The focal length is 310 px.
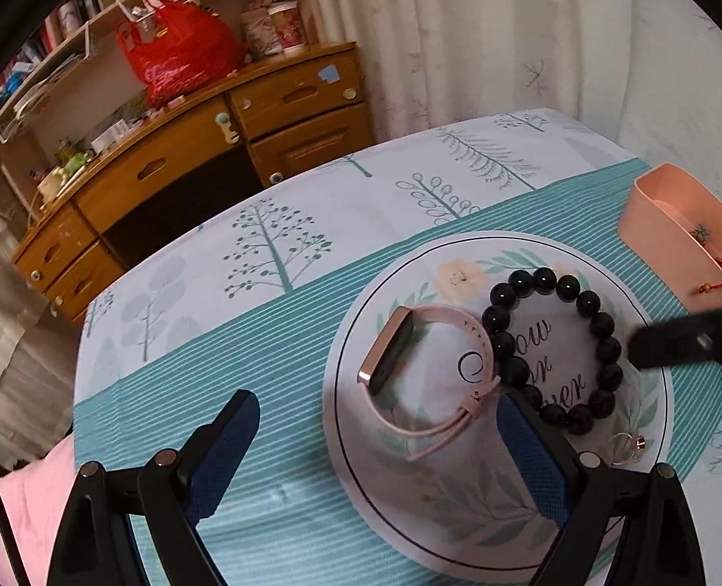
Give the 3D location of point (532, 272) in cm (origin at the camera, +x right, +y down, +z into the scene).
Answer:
(10.5, -1.4, 16.8)

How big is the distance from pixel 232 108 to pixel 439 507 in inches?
31.92

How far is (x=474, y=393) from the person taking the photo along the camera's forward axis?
0.118 meters

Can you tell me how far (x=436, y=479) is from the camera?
114 millimetres

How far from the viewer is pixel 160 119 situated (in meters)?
0.525

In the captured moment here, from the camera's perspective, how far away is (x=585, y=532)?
0.035m

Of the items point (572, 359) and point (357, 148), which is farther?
point (357, 148)

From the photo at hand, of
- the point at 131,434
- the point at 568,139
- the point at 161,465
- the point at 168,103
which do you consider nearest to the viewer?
the point at 161,465

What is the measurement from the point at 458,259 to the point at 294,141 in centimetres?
70.5

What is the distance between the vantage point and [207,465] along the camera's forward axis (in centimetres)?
6.9

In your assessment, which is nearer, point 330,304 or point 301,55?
point 330,304

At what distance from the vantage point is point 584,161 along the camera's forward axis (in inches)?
9.24

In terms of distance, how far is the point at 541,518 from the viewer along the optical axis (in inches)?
3.53

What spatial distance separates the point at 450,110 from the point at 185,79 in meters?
0.705

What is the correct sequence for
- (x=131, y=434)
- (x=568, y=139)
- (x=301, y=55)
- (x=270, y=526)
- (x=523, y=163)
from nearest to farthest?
(x=270, y=526) → (x=131, y=434) → (x=523, y=163) → (x=568, y=139) → (x=301, y=55)

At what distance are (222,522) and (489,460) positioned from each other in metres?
0.136

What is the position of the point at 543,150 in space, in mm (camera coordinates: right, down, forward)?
(184, -150, 252)

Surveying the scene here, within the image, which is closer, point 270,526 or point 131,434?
point 270,526

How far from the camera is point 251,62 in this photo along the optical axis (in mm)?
749

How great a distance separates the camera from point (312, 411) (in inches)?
5.69

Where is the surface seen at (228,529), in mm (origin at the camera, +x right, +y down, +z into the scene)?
(-69, 117, 110)

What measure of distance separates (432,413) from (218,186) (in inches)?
31.30

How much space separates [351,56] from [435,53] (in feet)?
1.025
